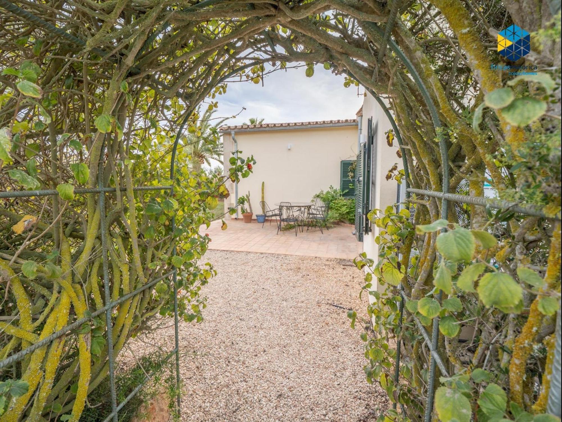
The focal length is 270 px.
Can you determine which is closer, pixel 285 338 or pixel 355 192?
pixel 285 338

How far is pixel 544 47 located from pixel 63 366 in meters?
1.93

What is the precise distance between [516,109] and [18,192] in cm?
123

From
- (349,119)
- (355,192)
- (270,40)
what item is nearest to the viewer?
(270,40)

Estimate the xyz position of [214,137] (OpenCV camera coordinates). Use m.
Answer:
(-0.44, -0.49, 1.78)

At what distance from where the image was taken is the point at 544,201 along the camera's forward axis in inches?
17.4

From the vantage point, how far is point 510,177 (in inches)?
30.8

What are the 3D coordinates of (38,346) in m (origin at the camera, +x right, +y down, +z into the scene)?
(-0.82, 0.46, 0.91)

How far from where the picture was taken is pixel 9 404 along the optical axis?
35.4 inches

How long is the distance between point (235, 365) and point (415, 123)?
84.5 inches

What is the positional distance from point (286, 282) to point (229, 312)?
104 cm

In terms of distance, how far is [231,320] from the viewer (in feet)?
9.39

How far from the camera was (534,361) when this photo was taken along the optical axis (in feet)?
2.02

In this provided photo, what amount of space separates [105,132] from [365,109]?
438cm

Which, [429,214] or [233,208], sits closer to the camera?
[429,214]

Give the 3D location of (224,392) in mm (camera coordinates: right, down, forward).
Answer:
(-402, 1285, 1897)

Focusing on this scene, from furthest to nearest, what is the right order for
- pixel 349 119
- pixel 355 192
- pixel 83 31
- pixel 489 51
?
pixel 349 119, pixel 355 192, pixel 83 31, pixel 489 51

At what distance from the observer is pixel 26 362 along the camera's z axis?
102 centimetres

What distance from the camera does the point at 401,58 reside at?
0.88 metres

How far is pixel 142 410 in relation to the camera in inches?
58.2

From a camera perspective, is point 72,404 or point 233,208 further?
point 233,208

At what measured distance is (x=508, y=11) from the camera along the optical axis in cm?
60

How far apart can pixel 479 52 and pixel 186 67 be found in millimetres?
1356
